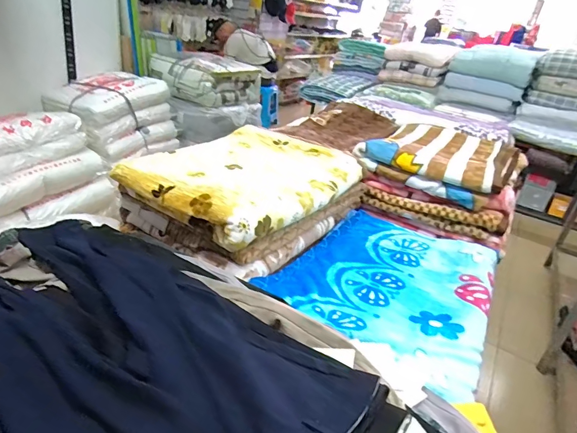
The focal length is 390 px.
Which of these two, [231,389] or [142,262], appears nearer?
[231,389]

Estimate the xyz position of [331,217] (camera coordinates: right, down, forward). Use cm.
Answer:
(14.5, 0.4, 134.8)

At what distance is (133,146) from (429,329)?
5.980 ft

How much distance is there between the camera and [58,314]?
1.989 feet

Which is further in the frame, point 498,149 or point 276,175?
point 498,149

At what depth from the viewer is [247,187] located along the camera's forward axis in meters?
1.053

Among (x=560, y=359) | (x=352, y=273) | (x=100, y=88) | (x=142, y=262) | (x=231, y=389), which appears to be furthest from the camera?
(x=100, y=88)

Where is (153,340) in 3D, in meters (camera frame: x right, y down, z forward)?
(-0.209, 0.191, 0.592)

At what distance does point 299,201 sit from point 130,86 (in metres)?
1.593

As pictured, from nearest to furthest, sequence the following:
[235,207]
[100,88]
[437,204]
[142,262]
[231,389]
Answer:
1. [231,389]
2. [142,262]
3. [235,207]
4. [437,204]
5. [100,88]

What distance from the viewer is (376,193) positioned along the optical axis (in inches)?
57.76

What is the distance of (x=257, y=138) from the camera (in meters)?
1.467

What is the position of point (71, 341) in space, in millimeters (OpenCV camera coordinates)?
(-328, 189, 569)

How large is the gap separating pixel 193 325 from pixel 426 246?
2.877 ft

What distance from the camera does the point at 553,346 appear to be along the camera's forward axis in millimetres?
1665

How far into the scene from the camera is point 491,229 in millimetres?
1297

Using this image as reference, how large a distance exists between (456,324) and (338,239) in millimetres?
429

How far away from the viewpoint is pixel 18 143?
1.641m

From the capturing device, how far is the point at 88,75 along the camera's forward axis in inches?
93.90

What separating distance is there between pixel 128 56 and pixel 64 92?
1.667 ft

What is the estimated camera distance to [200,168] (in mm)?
1123

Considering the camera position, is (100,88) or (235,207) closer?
(235,207)

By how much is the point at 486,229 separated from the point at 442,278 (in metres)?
0.297
